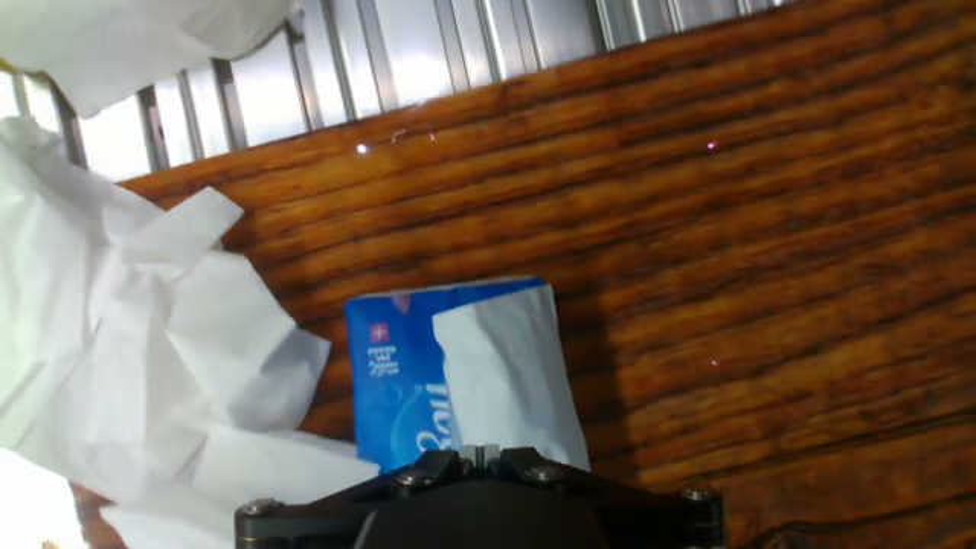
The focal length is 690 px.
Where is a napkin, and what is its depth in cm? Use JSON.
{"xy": [504, 386], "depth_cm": 29.1}
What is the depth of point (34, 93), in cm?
34.7
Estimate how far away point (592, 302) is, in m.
0.365
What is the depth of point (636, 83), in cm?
37.2
